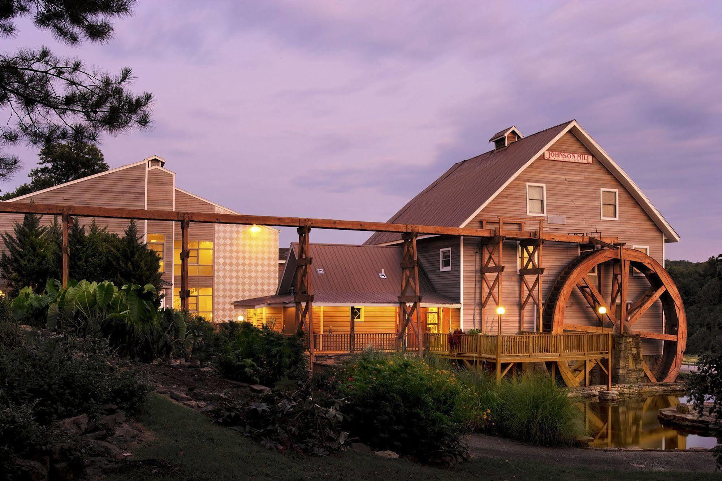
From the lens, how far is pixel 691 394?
10.5 m

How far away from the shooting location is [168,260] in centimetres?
3634

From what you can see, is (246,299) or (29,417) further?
(246,299)

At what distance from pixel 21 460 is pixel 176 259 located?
31322 millimetres

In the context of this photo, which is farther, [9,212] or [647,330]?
[647,330]

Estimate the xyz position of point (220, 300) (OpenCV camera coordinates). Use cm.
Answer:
(-801, 346, 3803)

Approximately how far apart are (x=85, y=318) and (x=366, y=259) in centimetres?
1771

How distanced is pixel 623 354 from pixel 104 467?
86.8ft

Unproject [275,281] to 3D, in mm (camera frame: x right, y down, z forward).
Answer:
(-5029, 2430, 39094)

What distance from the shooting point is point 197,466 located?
299 inches

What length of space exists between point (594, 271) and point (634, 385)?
5.58m

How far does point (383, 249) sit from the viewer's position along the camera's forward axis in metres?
31.3

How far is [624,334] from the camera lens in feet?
96.0

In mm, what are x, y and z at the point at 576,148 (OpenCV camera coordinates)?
(10218, -4356, 31531)

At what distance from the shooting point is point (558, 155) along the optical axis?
30.9 meters

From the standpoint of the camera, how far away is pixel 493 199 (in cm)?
2945

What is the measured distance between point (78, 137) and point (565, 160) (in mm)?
25268

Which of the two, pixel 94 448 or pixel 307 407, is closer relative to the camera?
pixel 94 448

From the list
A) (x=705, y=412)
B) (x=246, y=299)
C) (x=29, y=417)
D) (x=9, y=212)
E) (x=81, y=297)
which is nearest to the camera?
(x=29, y=417)

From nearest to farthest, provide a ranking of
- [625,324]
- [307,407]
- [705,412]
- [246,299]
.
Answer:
[307,407] < [705,412] < [625,324] < [246,299]

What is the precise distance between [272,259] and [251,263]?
134cm

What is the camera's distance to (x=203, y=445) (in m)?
8.43

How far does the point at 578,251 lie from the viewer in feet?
103
